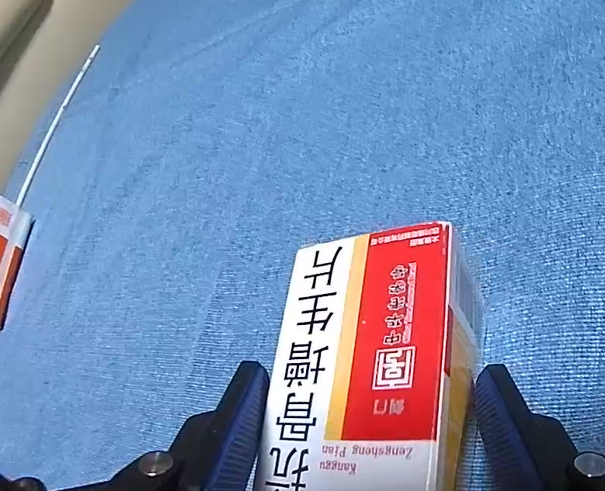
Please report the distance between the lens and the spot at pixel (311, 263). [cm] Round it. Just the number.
13
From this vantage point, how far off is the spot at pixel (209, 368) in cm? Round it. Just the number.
21
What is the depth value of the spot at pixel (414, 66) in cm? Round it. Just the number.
22
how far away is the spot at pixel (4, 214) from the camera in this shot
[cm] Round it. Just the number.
43
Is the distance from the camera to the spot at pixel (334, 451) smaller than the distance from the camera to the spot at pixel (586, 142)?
yep
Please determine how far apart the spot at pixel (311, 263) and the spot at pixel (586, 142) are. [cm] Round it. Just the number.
11
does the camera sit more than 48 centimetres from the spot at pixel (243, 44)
nope
